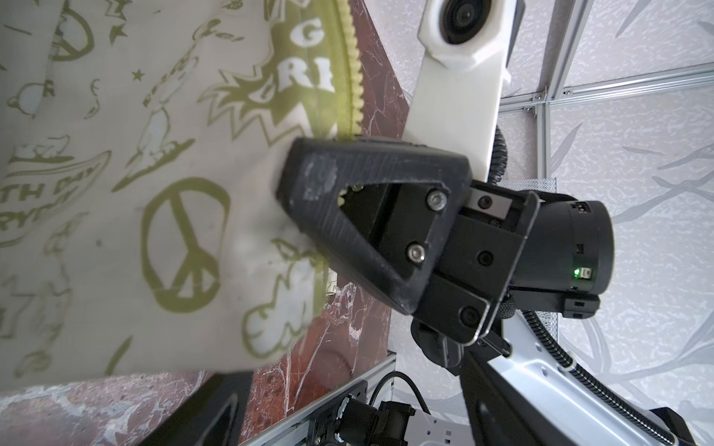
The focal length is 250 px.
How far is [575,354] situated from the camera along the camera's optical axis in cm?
57.9

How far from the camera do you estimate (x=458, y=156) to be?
9.6cm

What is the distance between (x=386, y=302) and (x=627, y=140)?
0.870 metres

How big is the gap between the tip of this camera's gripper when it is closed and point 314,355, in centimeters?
35.1

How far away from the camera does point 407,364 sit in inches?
28.87

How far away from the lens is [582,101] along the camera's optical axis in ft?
2.209

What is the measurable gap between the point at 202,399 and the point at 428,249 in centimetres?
8.4

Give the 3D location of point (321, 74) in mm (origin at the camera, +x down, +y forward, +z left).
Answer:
(-37, 67, 9)

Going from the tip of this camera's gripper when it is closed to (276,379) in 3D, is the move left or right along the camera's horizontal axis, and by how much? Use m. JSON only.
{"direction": "left", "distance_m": 0.105}

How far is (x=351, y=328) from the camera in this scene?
19.98 inches

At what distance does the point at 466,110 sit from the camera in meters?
0.120

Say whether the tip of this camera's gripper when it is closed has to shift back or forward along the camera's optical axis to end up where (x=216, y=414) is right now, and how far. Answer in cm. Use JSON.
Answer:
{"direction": "back", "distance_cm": 2.2}

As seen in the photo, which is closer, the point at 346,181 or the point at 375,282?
the point at 346,181

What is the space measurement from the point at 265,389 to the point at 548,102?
90.3 centimetres

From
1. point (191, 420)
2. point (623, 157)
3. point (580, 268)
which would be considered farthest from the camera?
point (623, 157)

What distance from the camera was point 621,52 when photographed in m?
0.569

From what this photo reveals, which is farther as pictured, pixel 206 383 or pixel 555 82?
pixel 555 82

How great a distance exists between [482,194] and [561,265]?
8.2 cm

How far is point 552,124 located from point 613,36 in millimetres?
202

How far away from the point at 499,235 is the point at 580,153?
787 mm

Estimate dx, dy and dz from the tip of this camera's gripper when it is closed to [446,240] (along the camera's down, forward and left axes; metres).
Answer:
(-0.043, 0.017, -0.041)

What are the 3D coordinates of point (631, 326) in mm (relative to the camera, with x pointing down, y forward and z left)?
(214, 548, -606)

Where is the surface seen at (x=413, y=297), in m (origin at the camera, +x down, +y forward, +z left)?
(0.029, 0.101, -0.023)

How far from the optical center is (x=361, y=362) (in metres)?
0.556

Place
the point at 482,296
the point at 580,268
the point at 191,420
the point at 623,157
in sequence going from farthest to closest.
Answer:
the point at 623,157 > the point at 580,268 > the point at 482,296 > the point at 191,420

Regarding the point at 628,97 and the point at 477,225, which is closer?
the point at 477,225

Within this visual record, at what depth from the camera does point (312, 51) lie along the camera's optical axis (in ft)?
0.218
